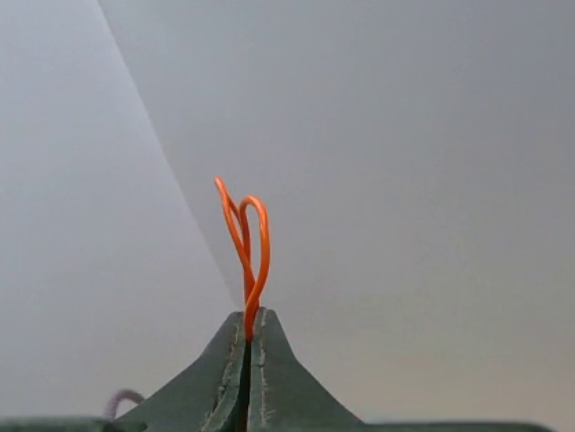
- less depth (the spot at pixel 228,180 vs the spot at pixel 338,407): The spot at pixel 338,407
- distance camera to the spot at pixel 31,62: 85.0 cm
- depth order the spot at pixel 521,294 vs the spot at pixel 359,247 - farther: The spot at pixel 359,247
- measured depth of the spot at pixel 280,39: 73.4 cm
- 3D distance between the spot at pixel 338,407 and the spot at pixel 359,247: 72.2 cm
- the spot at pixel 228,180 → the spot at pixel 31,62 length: 35.6 cm
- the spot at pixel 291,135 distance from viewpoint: 79.1 cm
